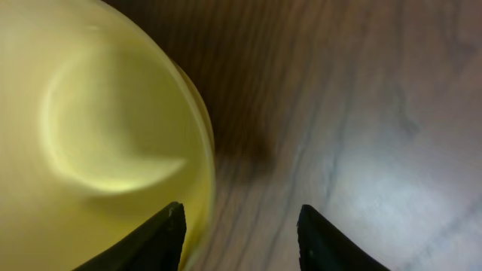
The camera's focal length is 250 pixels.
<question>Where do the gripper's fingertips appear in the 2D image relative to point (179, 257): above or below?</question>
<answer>Above.</answer>
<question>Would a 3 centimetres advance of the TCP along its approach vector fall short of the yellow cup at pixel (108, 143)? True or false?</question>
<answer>True.</answer>
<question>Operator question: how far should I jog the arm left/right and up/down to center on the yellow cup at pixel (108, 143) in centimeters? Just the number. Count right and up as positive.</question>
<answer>(-7, 1)</answer>
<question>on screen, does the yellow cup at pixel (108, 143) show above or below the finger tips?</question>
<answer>Above.</answer>
